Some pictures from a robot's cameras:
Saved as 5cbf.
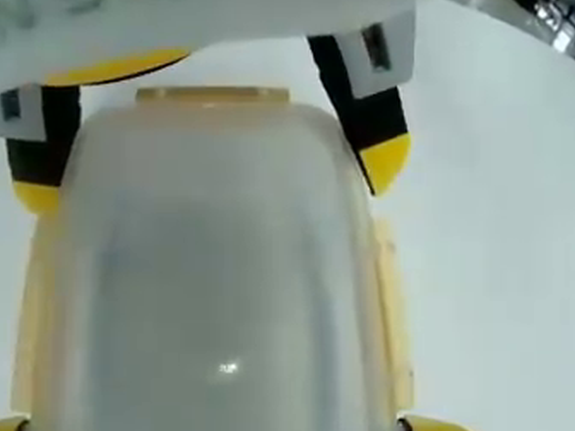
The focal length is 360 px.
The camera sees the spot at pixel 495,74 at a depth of 34.9 centimetres.
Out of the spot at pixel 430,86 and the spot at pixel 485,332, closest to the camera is the spot at pixel 485,332.
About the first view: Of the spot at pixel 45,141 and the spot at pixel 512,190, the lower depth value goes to the spot at pixel 45,141.
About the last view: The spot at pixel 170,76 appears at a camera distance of 24.3 centimetres.
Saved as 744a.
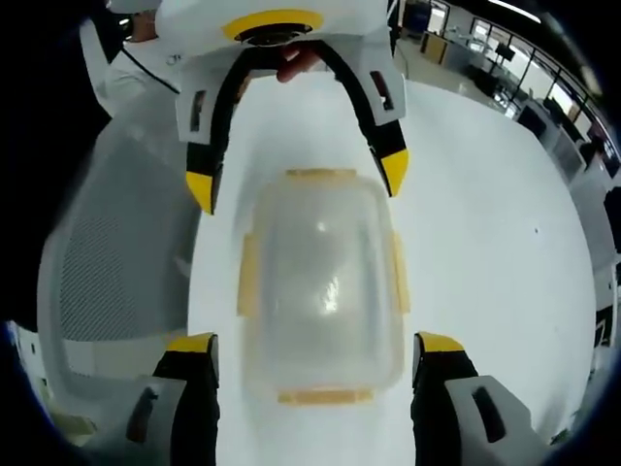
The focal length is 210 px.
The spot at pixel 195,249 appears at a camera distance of 22.7 centimetres.
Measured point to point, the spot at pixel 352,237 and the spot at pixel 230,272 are 14.2 centimetres apart.
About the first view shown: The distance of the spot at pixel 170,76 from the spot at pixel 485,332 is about 27.3 centimetres.
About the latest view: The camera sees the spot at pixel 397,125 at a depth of 10.6 centimetres.
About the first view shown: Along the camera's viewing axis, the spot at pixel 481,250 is 22.0 centimetres out.
